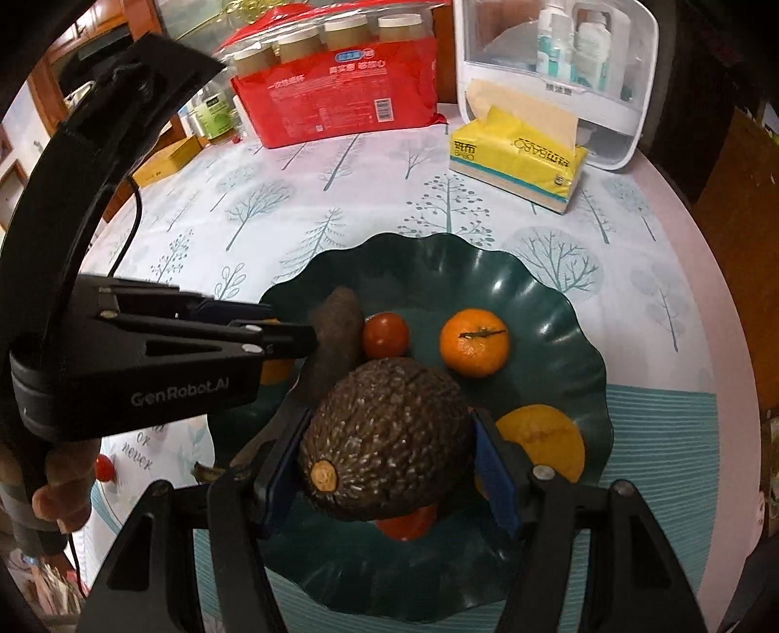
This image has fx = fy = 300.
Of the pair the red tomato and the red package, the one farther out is the red package.
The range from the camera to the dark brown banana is 0.161 meters.
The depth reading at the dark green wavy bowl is 0.188 meters.
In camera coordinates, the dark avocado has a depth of 0.081 meters.
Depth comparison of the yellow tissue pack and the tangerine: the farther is the yellow tissue pack.
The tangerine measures 0.039 meters across.
